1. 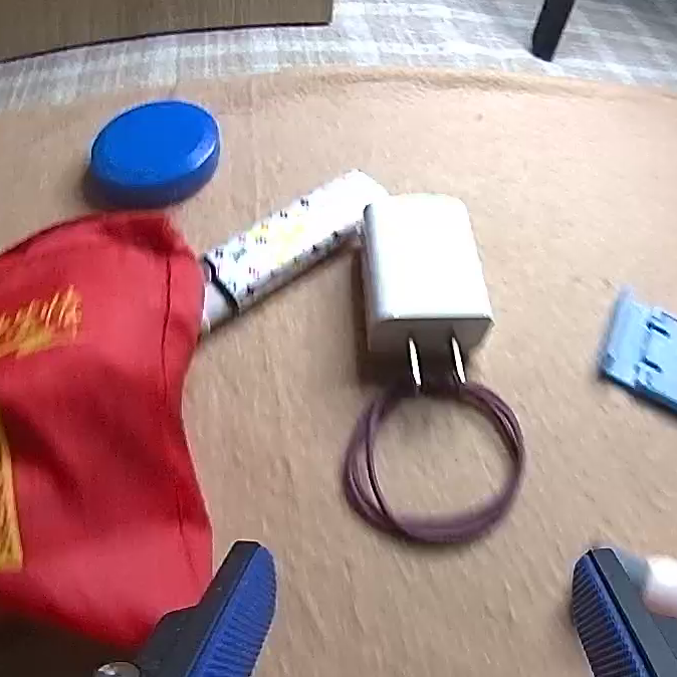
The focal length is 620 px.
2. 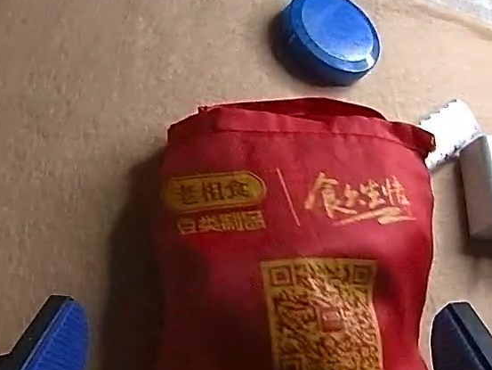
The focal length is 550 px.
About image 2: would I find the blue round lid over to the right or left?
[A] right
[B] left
A
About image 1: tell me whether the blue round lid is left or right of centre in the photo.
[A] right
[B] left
B
